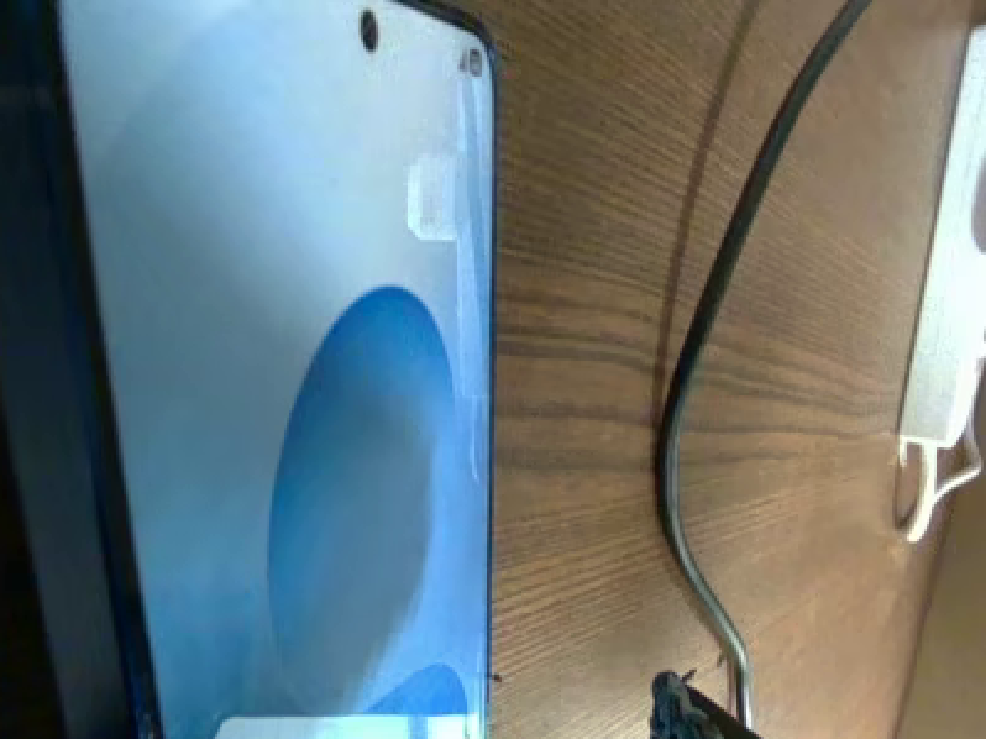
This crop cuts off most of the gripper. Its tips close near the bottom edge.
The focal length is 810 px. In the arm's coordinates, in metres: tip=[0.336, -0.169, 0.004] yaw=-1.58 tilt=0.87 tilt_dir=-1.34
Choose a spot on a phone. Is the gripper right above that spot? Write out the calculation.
Phone: at (235, 147)
Spot straight below the gripper: (364, 690)
Offset right in the picture ≈ -0.016 m
Offset up in the picture ≈ 0.065 m
Picture right, in the arm's axes = (cos(yaw), sin(yaw)) = (cos(-1.58), sin(-1.58)) = (-0.009, -1.000)
Picture up, in the arm's axes = (-sin(yaw), cos(yaw)) = (1.000, -0.009)
Move = offset right * picture right + offset up * picture up = -0.016 * (-0.009, -1.000) + 0.065 * (1.000, -0.009) = (0.065, 0.015) m
Goal = tip + move = (0.336, -0.169) + (0.065, 0.015) = (0.401, -0.154) m
Length of the move = sqrt(0.065^2 + 0.015^2) = 0.067 m
Lined up (within 0.02 m)? 0.067 >= 0.02, so no
